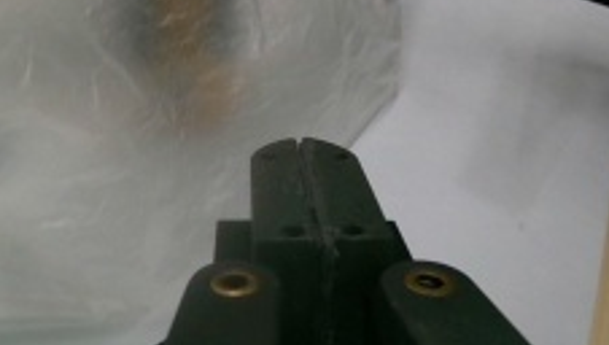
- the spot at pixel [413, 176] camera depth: 29.6 cm
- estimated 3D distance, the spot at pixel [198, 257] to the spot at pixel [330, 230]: 15.4 cm
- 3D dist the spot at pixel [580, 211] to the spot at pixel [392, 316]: 26.8 cm
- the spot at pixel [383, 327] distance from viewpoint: 7.0 cm
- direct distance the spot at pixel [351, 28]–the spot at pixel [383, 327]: 24.0 cm
